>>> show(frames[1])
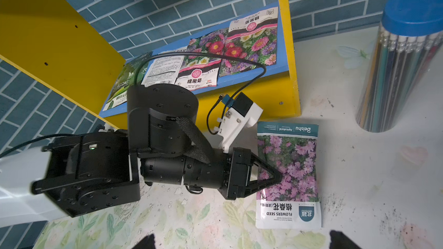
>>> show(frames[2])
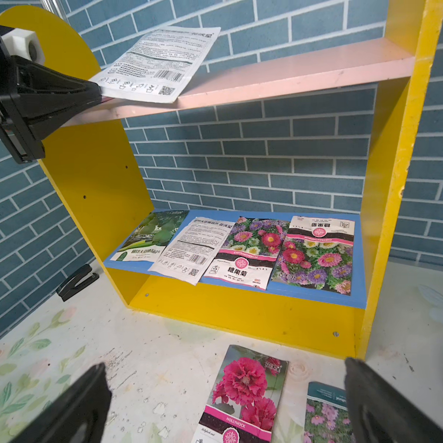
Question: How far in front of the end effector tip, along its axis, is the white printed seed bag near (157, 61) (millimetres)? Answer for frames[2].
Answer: I'd say 297 millimeters.

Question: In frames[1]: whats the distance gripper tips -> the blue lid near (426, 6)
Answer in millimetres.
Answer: 283 millimeters in a straight line.

